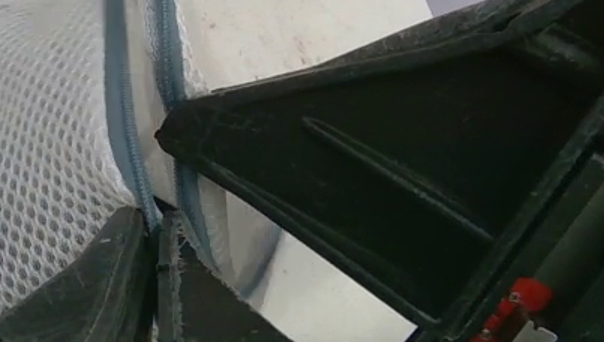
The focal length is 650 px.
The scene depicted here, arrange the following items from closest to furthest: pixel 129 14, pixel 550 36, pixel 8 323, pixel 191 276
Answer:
pixel 8 323 < pixel 191 276 < pixel 550 36 < pixel 129 14

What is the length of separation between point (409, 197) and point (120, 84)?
72 mm

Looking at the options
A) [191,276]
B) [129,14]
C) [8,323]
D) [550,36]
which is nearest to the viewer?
[8,323]

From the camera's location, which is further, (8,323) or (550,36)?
(550,36)

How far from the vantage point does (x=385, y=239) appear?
0.502ft

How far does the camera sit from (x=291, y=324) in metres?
0.407

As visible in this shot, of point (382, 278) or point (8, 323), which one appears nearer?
point (8, 323)

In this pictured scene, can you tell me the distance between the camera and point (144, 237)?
12.5cm

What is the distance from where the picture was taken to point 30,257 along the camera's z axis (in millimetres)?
153

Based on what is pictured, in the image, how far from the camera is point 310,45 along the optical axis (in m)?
0.508

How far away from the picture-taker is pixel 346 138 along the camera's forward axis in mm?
150

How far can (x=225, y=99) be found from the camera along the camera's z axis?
5.95 inches

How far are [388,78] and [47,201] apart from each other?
0.086 m

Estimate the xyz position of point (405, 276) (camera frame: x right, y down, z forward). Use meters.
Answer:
(0.022, 0.024, 0.153)

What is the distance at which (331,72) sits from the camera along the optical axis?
0.148 m

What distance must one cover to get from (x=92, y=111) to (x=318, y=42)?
1.242ft

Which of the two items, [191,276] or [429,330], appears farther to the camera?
[429,330]

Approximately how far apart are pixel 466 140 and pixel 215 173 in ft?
0.184

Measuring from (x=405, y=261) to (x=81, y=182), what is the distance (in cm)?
7.7

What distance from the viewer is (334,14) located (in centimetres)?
54.9

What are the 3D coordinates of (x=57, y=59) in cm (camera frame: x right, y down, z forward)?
(-6.4, -2.9, 16.2)

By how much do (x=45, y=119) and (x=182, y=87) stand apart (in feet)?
0.120

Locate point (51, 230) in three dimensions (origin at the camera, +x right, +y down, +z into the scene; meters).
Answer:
(-0.062, 0.015, 0.153)
